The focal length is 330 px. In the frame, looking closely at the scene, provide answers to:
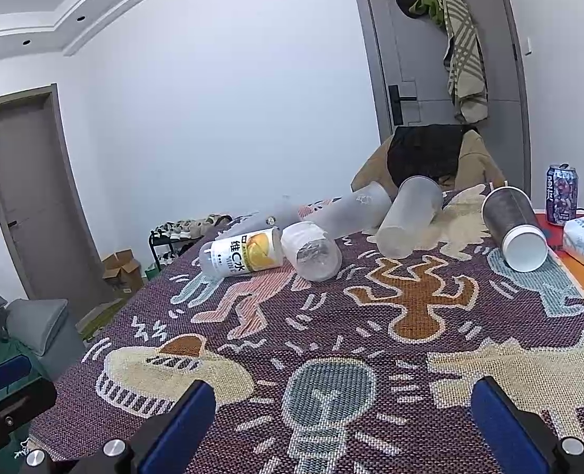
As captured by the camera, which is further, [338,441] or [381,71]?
[381,71]

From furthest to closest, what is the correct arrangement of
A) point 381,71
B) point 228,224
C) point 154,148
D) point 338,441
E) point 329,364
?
point 154,148
point 381,71
point 228,224
point 329,364
point 338,441

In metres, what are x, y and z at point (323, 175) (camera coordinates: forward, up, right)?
(1.913, 0.371, 0.181)

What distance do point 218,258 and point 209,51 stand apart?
1868mm

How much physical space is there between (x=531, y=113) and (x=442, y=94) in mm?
523

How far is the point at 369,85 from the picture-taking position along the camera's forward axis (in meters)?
1.648

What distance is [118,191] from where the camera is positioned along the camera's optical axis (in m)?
2.387

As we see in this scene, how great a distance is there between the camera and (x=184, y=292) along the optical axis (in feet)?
1.658

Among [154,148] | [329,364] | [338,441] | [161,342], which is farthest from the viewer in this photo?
[154,148]

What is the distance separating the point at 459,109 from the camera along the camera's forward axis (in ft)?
4.738

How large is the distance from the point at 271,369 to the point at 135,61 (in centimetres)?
249.8

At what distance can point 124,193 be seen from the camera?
238.3 cm

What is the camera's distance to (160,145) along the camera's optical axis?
2.141 metres

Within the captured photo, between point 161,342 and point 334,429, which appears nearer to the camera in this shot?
point 334,429

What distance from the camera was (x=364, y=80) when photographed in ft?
5.403

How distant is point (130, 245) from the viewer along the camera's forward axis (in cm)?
256.6

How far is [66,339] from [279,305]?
1.451 metres

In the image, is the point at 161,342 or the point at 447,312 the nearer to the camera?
the point at 447,312

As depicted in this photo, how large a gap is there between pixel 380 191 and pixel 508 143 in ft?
4.868

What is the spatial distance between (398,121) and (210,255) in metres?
1.527

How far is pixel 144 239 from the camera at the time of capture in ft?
8.188

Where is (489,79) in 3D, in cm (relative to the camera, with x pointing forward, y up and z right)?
(140.6, 93.5, 103.1)

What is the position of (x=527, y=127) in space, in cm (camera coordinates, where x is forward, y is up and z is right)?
(141.6, 69.0, 128.6)
